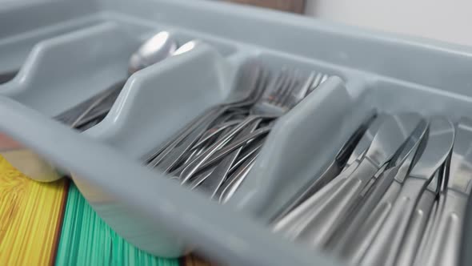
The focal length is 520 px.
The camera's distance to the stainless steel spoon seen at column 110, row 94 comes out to fifty centimetres.
